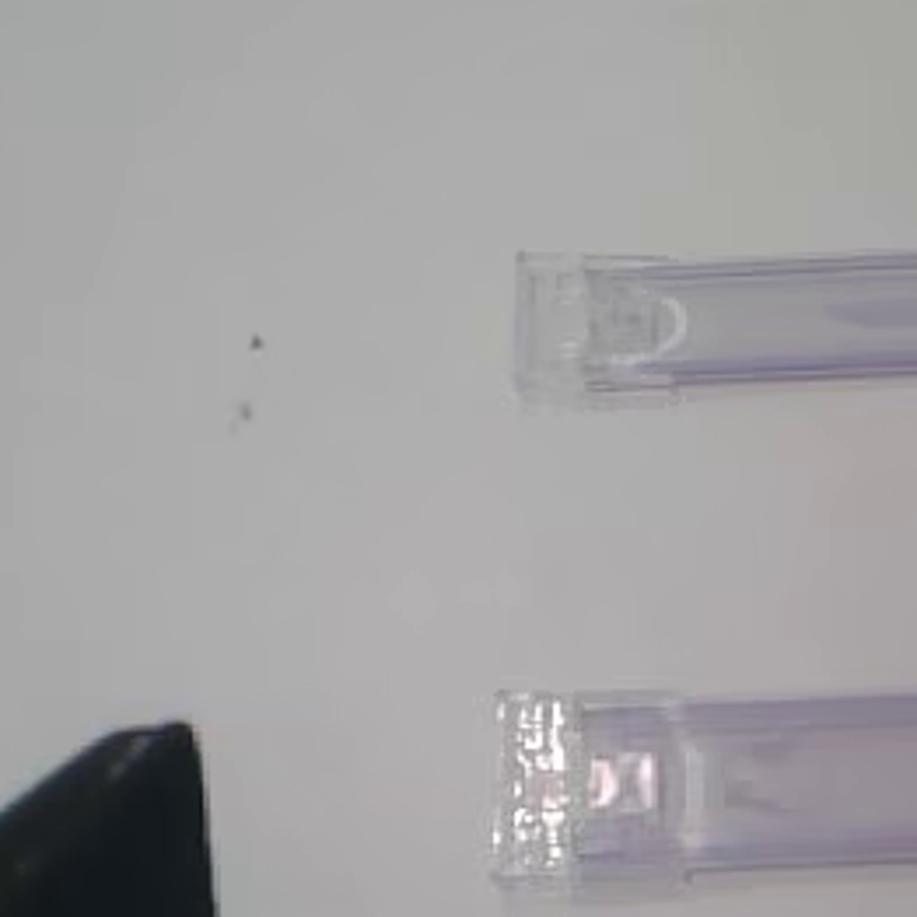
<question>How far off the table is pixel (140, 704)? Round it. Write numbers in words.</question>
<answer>zero centimetres</answer>
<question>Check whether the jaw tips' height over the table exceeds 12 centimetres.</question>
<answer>yes</answer>
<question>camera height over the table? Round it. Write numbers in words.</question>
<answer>thirty-one centimetres</answer>
